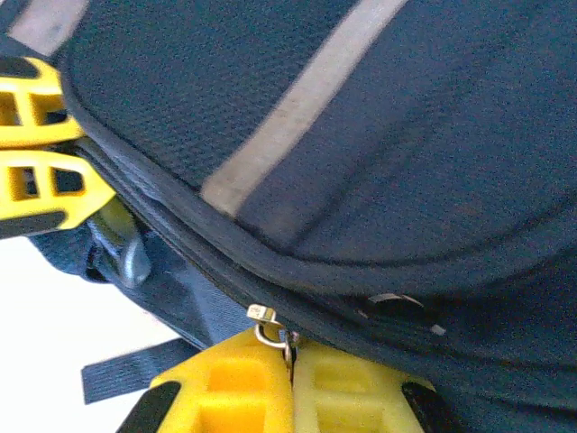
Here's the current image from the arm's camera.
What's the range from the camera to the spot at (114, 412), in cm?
22.9

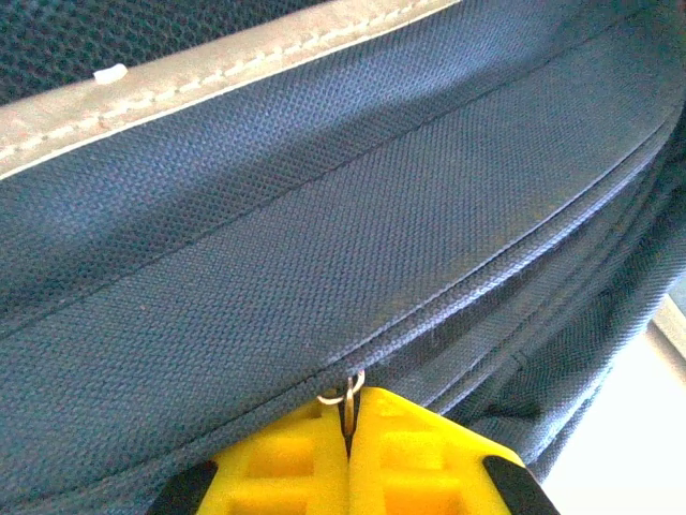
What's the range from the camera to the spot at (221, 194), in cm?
8.6

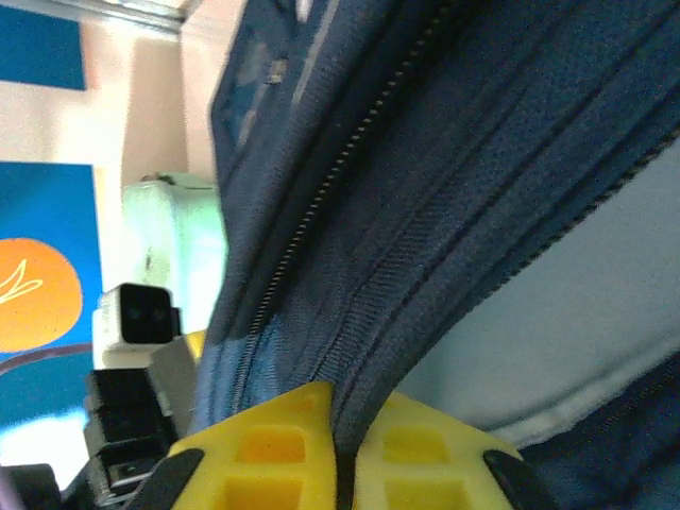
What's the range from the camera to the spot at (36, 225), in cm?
59.0

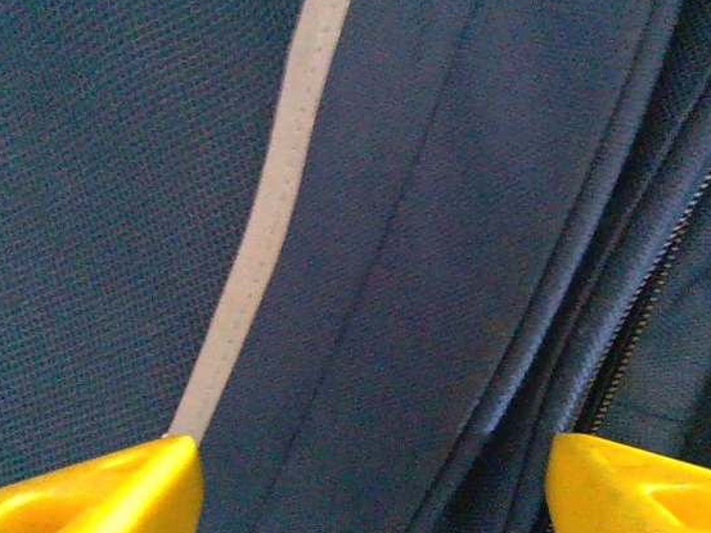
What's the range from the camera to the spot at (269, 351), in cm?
10.8

